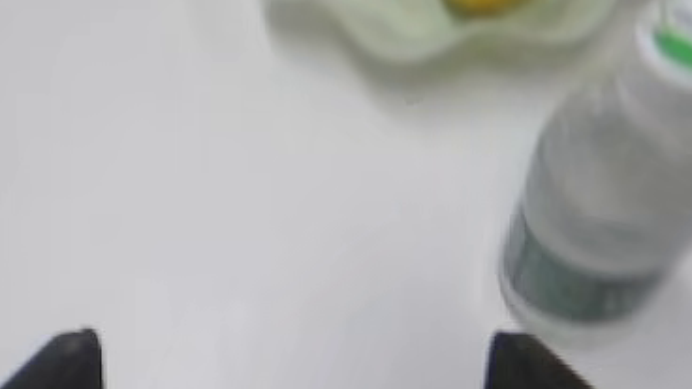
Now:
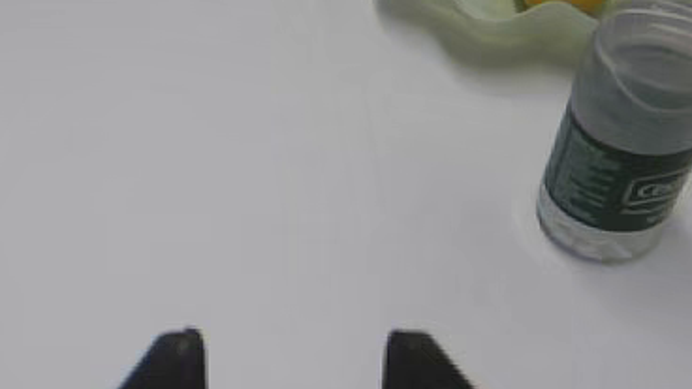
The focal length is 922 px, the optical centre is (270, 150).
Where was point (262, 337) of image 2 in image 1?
out of view
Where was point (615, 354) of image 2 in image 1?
out of view
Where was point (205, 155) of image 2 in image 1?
[93, 297]
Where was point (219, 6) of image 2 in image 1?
[78, 66]
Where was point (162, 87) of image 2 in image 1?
[26, 205]
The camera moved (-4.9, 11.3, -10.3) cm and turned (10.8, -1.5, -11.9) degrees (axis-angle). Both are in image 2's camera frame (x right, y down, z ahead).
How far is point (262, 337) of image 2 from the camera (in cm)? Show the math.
Match in image 1: out of view, so can't triangulate
Depth: about 39.6 cm
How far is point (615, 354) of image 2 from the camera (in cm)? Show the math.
Match in image 1: out of view, so can't triangulate
Depth: about 39.4 cm
